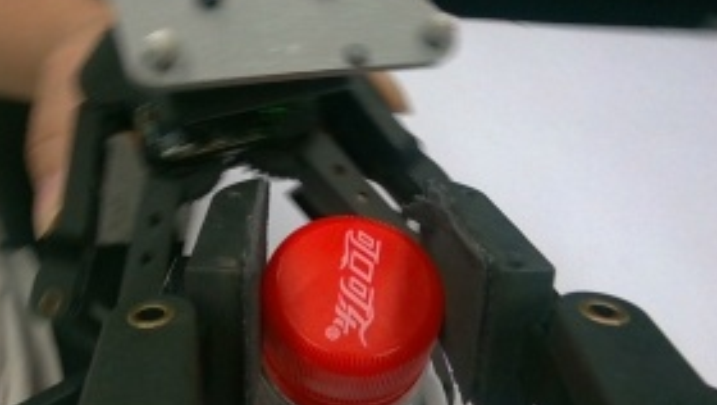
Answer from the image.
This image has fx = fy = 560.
Operator: Distance from the surface at (x=492, y=252) to the surface at (x=705, y=65)?
Robot: around 506 millimetres
Operator: Distance from the surface at (x=101, y=242) to the surface at (x=341, y=301)?
Robot: around 79 millimetres
Operator: Distance from the surface at (x=185, y=306) to the surface at (x=282, y=229)?
Robot: around 273 millimetres
Operator: Can you tell how far the surface at (x=282, y=229) is from the camera?
Robot: around 342 millimetres
Operator: Along the viewing direction, how far away is the surface at (x=101, y=242)?
Robot: around 136 millimetres
Operator: What distance separates the surface at (x=492, y=252) from the camera?
Robot: around 82 millimetres
Operator: I wonder if the surface at (x=705, y=244) is further away from the camera than the surface at (x=705, y=65). Answer yes or no.
Robot: no
Operator: Estimate the distance between the camera and the surface at (x=341, y=301).
Robot: around 90 millimetres
